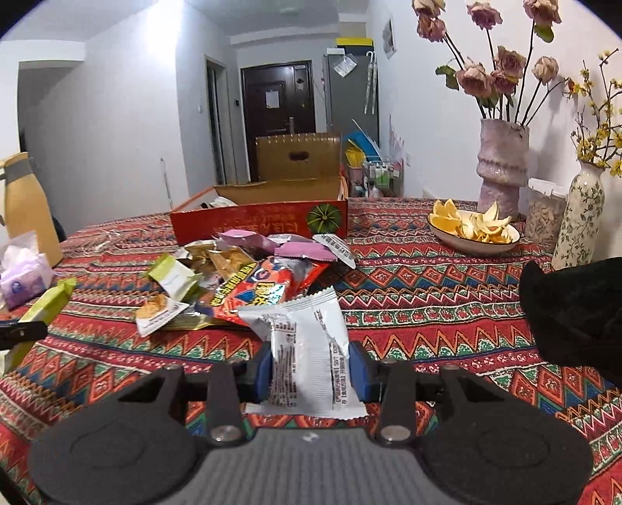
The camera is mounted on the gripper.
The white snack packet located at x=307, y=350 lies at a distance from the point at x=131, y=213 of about 134.7 in.
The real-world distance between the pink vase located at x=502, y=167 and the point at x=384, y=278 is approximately 16.6 in.
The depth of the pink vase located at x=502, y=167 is 19.4 in.
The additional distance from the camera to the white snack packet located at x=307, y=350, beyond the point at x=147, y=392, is 2.4 in.
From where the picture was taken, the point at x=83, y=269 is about 17.9 in away.
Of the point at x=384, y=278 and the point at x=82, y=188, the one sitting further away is the point at x=82, y=188.
